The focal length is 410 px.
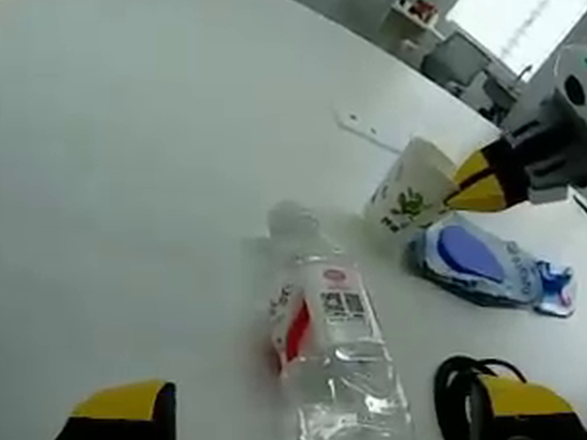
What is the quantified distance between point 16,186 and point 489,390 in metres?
0.256

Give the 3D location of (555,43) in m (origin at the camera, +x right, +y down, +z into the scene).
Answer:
(2.250, -1.531, 2.749)

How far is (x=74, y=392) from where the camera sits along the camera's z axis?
0.509ft

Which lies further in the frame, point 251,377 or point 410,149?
point 410,149

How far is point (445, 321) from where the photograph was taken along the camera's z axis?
338 millimetres

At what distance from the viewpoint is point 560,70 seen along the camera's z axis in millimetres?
230

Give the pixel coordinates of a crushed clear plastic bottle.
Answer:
(321, 356)

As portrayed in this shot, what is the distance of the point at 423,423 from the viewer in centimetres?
24.4

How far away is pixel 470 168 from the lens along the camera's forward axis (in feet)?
0.988

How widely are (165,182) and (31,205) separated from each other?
100mm

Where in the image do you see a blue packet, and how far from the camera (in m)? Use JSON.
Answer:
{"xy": [485, 265], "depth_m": 0.428}

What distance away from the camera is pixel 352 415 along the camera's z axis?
18.3cm

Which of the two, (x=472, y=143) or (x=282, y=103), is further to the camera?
(x=472, y=143)

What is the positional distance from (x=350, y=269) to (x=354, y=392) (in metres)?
0.072

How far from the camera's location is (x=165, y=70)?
381mm

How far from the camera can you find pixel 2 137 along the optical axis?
21.9 cm

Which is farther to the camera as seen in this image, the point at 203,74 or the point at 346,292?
the point at 203,74

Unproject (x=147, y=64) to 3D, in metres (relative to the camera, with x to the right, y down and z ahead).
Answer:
(-0.149, -0.155, 0.371)

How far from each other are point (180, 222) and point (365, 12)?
156.8 centimetres
